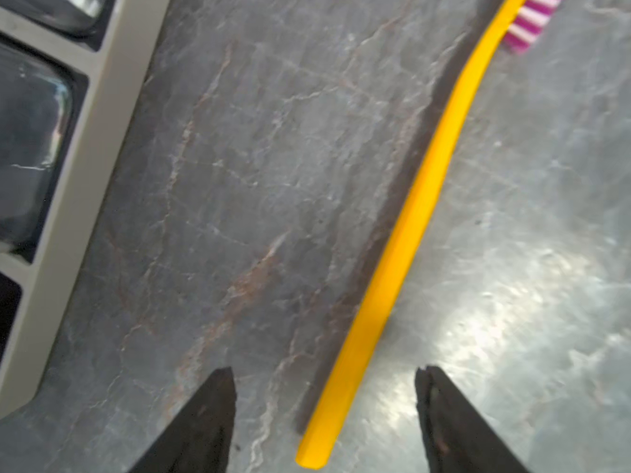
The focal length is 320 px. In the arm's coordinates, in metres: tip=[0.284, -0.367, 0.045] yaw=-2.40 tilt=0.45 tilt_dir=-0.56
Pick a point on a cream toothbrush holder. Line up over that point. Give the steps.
Cream toothbrush holder: pixel (117, 90)
Spot straight below the gripper: (329, 344)
Error right in the image ≈ -0.078 m
Error up in the image ≈ 0.090 m
Image right, in the arm's axes = (cos(yaw), sin(yaw)) = (cos(-2.40), sin(-2.40)) = (-0.737, -0.675)
Image up, in the arm's axes = (-sin(yaw), cos(yaw)) = (0.675, -0.737)
Move = error right × image right + error up × image up = -0.078 × (-0.737, -0.675) + 0.090 × (0.675, -0.737) = (0.118, -0.014) m
Target = tip + move = (0.284, -0.367) + (0.118, -0.014) = (0.402, -0.381) m
Distance to move = √(0.118² + (-0.014)²) = 0.119 m
Lined up before moving (within 0.02 m)? 0.119 ≥ 0.02, so no
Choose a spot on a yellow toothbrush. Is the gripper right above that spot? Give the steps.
Yellow toothbrush: pixel (417, 207)
Spot straight below the gripper: (329, 344)
Error right in the image ≈ 0.030 m
Error up in the image ≈ 0.050 m
Image right, in the arm's axes = (cos(yaw), sin(yaw)) = (cos(-2.40), sin(-2.40)) = (-0.737, -0.675)
Image up, in the arm's axes = (-sin(yaw), cos(yaw)) = (0.675, -0.737)
Move = error right × image right + error up × image up = 0.030 × (-0.737, -0.675) + 0.050 × (0.675, -0.737) = (0.012, -0.057) m
Target = tip + move = (0.284, -0.367) + (0.012, -0.057) = (0.296, -0.424) m
Distance to move = √(0.012² + (-0.057)²) = 0.058 m
Lined up (within 0.02 m)? 0.058 ≥ 0.02, so no
